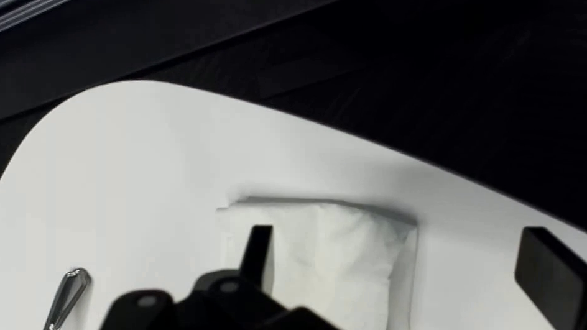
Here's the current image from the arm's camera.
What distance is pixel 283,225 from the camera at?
255mm.
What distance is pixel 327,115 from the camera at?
246mm.
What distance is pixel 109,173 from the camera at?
305mm.
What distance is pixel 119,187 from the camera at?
302mm.
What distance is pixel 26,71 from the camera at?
331mm.
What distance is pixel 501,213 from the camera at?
210mm.
